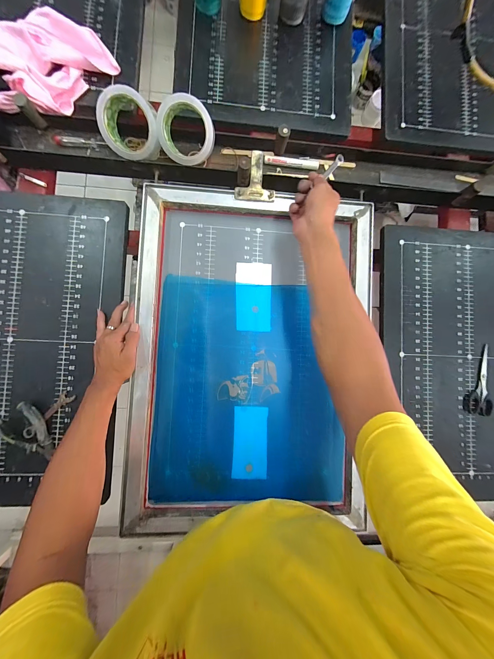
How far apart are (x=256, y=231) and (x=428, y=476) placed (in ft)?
1.539

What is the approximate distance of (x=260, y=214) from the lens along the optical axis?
487 mm

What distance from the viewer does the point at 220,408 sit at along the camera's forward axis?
0.472 meters

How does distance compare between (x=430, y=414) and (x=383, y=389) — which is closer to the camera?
(x=383, y=389)

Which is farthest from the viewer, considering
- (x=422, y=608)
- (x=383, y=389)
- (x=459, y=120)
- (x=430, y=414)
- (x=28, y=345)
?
(x=459, y=120)

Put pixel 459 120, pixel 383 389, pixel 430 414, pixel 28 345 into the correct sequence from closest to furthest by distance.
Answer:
pixel 383 389, pixel 28 345, pixel 430 414, pixel 459 120

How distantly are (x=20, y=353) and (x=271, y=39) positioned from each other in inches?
34.40

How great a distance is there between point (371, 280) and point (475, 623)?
0.462 metres

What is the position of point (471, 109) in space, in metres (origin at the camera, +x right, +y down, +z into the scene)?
(0.548, -0.537, 0.569)

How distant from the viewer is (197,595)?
22.9cm

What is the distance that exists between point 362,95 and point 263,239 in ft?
5.943

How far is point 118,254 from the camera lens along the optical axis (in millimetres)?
475

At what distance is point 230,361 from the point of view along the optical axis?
48.1 cm

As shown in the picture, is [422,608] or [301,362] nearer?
[422,608]

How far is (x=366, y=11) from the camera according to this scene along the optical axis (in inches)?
57.48

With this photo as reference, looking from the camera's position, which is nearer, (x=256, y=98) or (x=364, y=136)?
(x=256, y=98)

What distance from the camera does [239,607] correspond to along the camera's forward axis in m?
0.205

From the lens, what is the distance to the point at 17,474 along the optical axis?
0.443 m

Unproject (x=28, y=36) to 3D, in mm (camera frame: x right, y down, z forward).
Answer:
(-422, -567, 451)

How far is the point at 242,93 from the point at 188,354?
584 mm

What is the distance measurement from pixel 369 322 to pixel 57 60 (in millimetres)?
774

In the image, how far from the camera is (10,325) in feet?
1.490

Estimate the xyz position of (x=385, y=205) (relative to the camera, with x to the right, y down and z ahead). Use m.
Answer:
(0.834, -0.749, 1.404)
